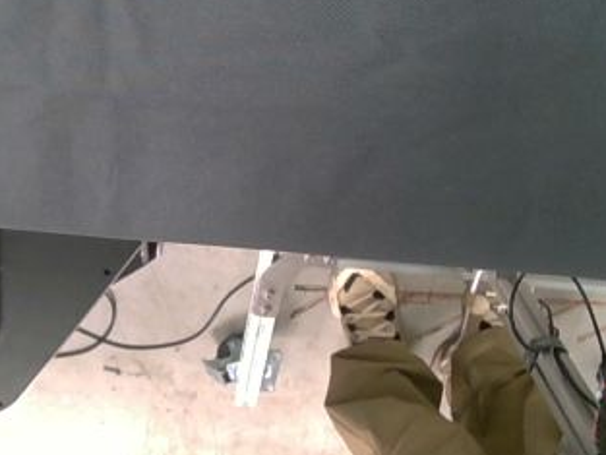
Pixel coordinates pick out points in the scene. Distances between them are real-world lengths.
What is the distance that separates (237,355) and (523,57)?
1185mm

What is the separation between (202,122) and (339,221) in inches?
2.42

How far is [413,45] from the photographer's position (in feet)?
0.783

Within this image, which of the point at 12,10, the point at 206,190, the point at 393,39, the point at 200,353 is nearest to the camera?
the point at 12,10

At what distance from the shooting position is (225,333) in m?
1.435

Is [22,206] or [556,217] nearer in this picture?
[22,206]

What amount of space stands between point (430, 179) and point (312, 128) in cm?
4.6

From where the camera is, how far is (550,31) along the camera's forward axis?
9.51 inches

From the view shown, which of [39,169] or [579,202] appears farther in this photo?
[579,202]

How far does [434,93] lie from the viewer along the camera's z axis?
248mm

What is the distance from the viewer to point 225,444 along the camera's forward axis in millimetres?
1584

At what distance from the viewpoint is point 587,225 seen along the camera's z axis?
0.918 feet

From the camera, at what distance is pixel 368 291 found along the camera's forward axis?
1342 mm

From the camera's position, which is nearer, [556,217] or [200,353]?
[556,217]

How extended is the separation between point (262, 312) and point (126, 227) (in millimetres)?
995

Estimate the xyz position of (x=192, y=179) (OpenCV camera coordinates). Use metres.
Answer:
(-0.038, -0.017, 0.255)

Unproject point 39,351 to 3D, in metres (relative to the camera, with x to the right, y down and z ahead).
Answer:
(-0.367, 0.173, 1.004)

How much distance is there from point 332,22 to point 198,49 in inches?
1.67

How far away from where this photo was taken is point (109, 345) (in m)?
1.427

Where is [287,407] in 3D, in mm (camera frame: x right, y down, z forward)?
(-35, 371, 1550)

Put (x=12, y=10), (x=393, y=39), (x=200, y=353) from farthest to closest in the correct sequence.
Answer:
(x=200, y=353), (x=393, y=39), (x=12, y=10)

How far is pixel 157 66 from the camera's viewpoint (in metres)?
0.232

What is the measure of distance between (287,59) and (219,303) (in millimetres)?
1191
